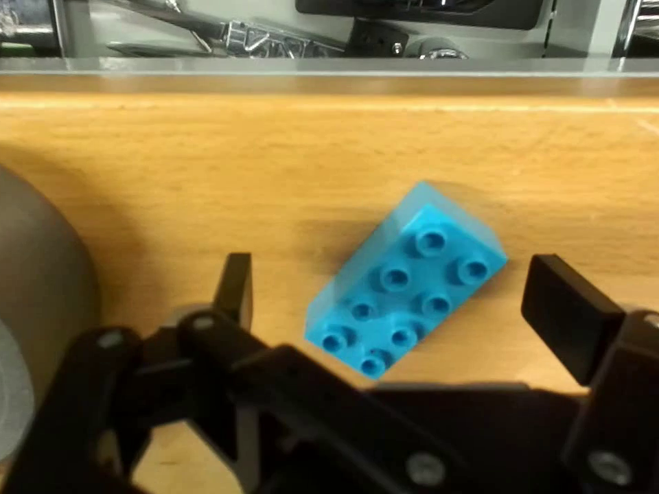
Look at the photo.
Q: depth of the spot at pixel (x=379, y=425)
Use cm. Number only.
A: 7.9
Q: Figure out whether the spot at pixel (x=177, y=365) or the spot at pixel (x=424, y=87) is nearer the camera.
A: spot at pixel (x=177, y=365)
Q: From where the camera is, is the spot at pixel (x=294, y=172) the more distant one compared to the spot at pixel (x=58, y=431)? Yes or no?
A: yes
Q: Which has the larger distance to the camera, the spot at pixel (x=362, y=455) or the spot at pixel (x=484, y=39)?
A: spot at pixel (x=484, y=39)
